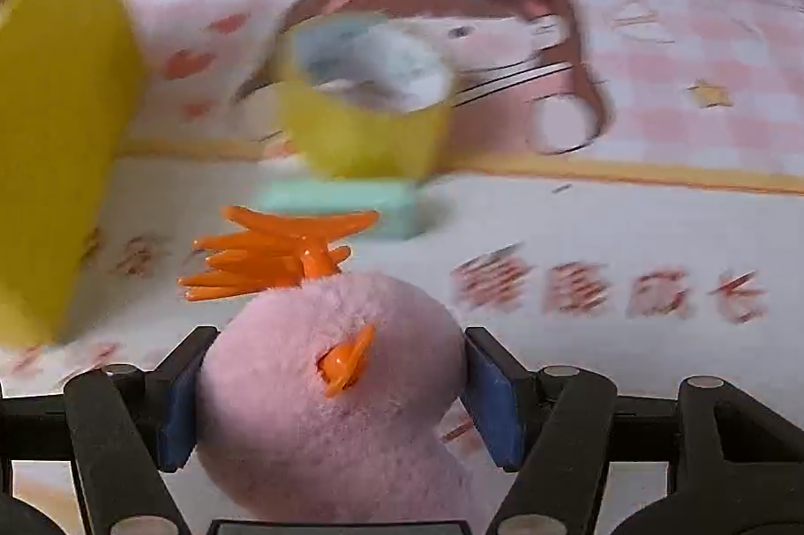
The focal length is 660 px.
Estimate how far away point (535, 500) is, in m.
0.06
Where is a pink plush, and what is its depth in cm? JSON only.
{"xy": [334, 411], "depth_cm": 10.3}
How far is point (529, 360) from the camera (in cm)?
24.4
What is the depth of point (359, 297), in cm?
11.7
